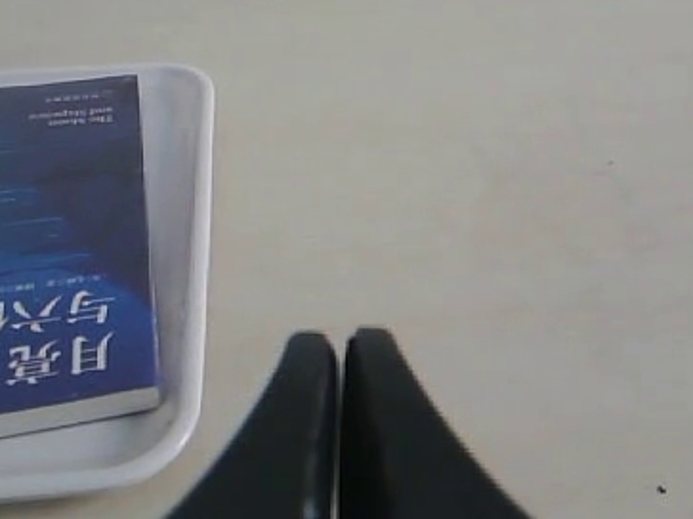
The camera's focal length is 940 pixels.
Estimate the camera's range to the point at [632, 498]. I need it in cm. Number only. 32.1
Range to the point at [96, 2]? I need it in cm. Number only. 58.9
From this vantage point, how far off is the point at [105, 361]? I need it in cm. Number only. 34.8
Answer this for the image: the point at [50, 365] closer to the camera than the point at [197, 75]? Yes.
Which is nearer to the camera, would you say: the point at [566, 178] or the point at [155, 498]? point at [155, 498]
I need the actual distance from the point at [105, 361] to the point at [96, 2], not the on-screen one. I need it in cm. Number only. 32.2
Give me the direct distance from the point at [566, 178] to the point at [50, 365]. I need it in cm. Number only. 24.9
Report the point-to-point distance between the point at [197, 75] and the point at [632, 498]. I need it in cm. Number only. 30.8
